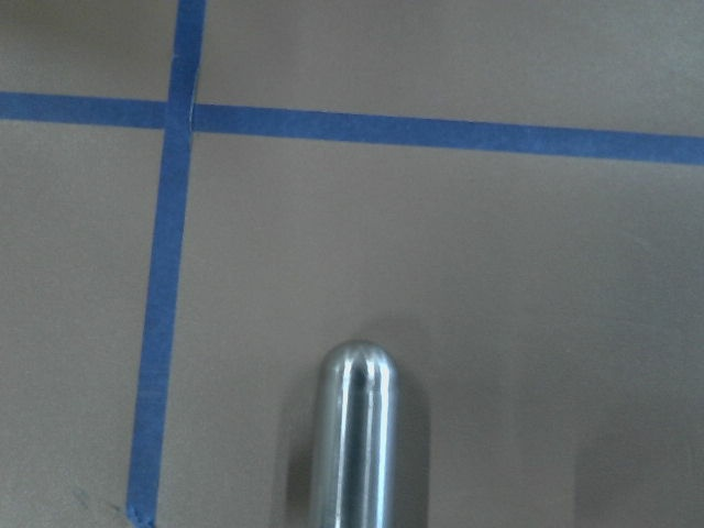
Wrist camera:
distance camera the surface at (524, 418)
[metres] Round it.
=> 0.16 m.
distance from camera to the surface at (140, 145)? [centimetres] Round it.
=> 17 cm.
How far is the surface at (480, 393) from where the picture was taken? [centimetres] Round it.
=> 16 cm.
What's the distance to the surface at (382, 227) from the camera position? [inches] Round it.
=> 7 in.
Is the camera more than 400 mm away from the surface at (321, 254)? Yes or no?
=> No.
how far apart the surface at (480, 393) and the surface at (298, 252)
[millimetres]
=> 74 mm.
